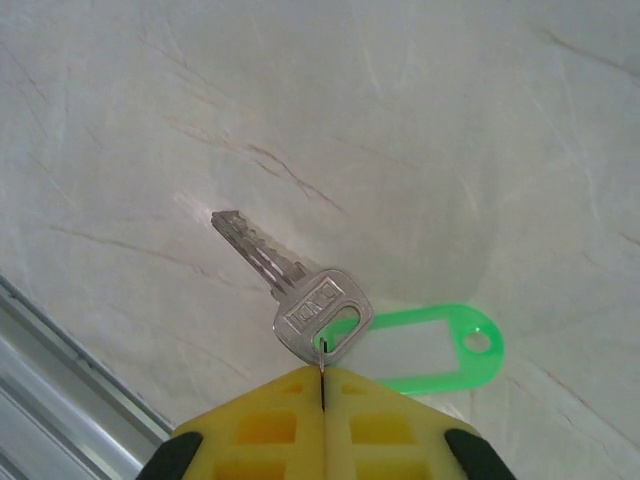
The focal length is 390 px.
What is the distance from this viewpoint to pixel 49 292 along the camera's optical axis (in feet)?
0.441

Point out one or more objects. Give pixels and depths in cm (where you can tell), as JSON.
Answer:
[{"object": "thin wire ring", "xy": [322, 358]}, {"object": "pale table", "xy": [450, 150], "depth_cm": 9.9}, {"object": "bright green tag", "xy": [425, 352], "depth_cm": 10.8}, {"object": "silver key", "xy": [300, 300], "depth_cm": 10.7}]

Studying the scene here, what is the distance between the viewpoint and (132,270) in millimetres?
125

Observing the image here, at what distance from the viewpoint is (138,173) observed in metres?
0.120

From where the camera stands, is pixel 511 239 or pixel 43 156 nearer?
pixel 511 239

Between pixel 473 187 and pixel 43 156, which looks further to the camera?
pixel 43 156

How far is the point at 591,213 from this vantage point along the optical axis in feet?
0.308

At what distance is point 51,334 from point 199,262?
0.218ft

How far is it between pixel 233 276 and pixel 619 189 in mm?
102

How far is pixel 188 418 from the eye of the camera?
12.9 centimetres

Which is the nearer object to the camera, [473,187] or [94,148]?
[473,187]

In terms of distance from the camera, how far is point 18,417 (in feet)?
0.485

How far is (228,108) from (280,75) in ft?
0.057

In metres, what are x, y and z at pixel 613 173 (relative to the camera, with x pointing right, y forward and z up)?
(0.070, 0.092, 0.016)

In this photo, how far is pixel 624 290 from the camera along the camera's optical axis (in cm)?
9.5

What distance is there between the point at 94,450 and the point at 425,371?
0.123 meters

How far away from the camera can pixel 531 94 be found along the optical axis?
0.093 metres

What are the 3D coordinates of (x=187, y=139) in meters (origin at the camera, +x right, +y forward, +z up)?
(-0.037, 0.114, 0.030)
